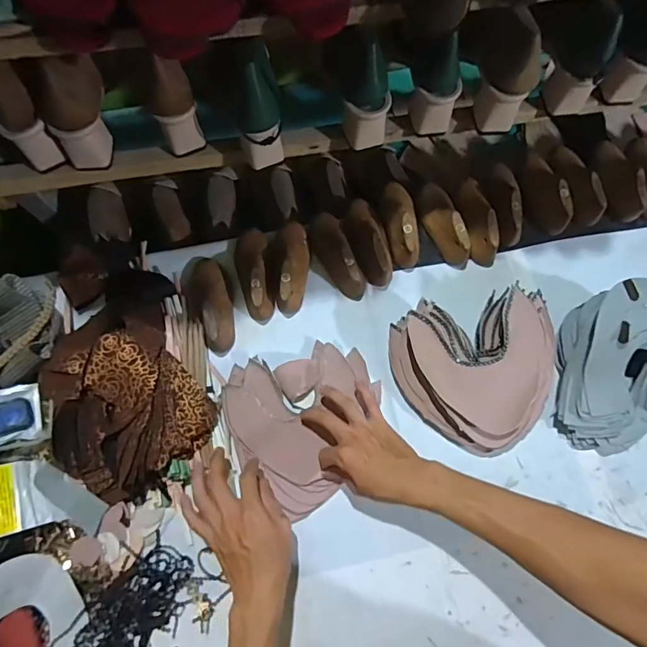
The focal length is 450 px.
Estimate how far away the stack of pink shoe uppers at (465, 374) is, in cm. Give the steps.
Edge pixels: (492, 293), (491, 457)
Actual size ≈ 20.9 cm
Size in the image = √((492 - 491)² + (457 - 293)²) = 164 px
Depth = focal length · actual size / size in the image = 450 · 20.9 / 164 = 57.3 cm
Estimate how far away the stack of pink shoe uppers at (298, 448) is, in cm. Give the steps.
Edge pixels: (315, 343), (315, 510)
Actual size ≈ 21.6 cm
Size in the image = 510 - 343 = 167 px
Depth = focal length · actual size / size in the image = 450 · 21.6 / 167 = 58.2 cm
